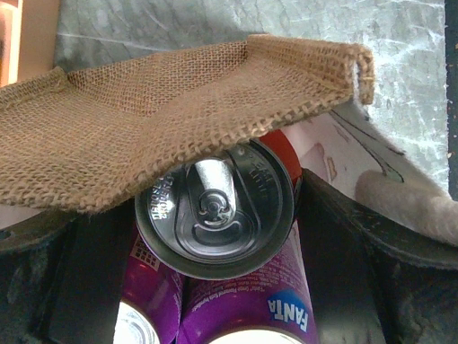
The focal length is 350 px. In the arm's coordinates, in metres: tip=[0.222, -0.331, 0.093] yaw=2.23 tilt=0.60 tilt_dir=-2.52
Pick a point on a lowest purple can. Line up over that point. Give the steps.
Lowest purple can: pixel (263, 305)
Where the gripper would land: (224, 175)
Gap right in the picture ≈ 0.015 m
Gap up in the picture ≈ -0.049 m
Picture right, in the arm's axes = (cos(yaw), sin(yaw)) = (cos(2.23), sin(2.23)) = (-0.612, 0.790)
Picture up, in the arm's axes = (-sin(yaw), cos(yaw)) = (-0.790, -0.612)
Move = gap right * picture right + gap up * picture up = 0.015 * (-0.612, 0.790) + (-0.049) * (-0.790, -0.612) = (0.030, 0.042) m
Goal = tip + move = (0.222, -0.331) + (0.030, 0.042) = (0.252, -0.289) m
Distance to move = sqrt(0.030^2 + 0.042^2) = 0.052 m
Lined up already (within 0.02 m)? 0.052 >= 0.02, so no
